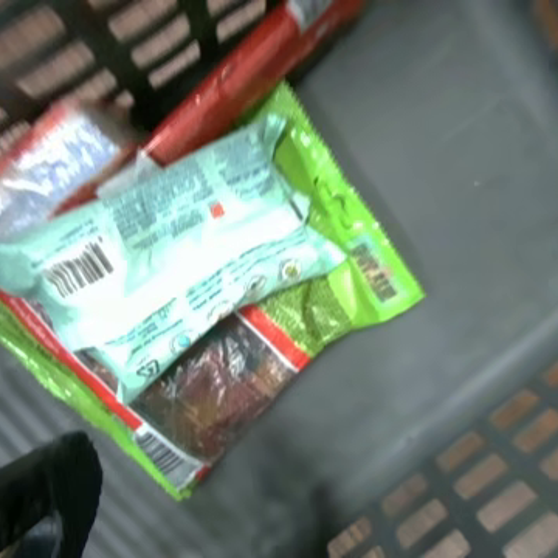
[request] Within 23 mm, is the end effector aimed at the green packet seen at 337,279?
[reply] Nope
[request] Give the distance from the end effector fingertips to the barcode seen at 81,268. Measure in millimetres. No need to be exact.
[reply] About 141 mm.
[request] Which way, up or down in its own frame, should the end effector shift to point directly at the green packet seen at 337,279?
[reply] It's down in the gripper's frame.
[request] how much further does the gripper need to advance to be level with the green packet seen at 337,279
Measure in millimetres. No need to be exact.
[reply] Roughly 160 mm ahead of the tips.
